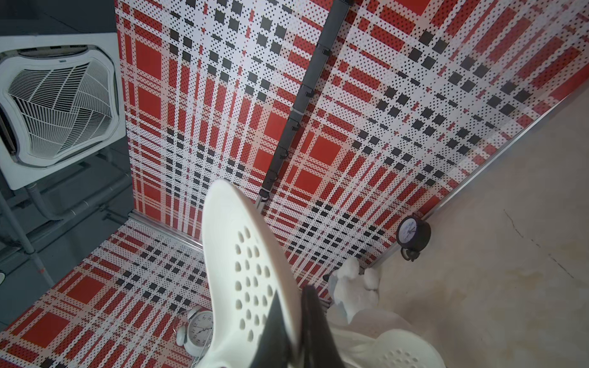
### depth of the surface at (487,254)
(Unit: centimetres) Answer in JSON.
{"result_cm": 41.0}

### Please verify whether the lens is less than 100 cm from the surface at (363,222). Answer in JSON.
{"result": true}

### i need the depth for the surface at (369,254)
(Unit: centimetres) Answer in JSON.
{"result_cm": 80.8}

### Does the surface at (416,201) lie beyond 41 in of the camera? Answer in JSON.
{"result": false}

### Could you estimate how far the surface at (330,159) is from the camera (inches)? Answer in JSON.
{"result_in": 24.2}

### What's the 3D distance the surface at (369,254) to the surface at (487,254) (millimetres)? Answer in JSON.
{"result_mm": 425}

